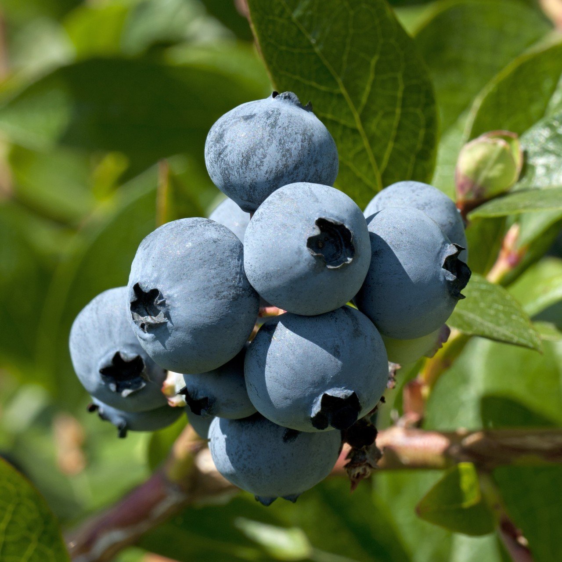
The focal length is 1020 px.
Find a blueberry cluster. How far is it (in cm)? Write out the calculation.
Location: (284, 283)
Edges: (120, 435), (416, 182)
Span in pixels = √((416 - 120)² + (435 - 182)²) = 389 px
True span ≈ 3.9 cm
Distance = focal length · true span / span in pixels = 1020 · 3.9 / 389 = 10.2 cm
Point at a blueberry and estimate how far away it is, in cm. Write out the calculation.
Location: (191, 295)
Edges: (186, 219), (196, 372)
Span in pixels = √((196 - 186)² + (372 - 219)²) = 153 px
True span ≈ 1.5 cm
Distance = focal length · true span / span in pixels = 1020 · 1.5 / 153 = 10.0 cm
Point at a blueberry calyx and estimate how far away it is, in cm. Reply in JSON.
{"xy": [456, 271], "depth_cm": 10.4}
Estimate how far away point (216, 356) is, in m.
0.100
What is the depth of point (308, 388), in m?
0.098
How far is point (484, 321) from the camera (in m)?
0.116
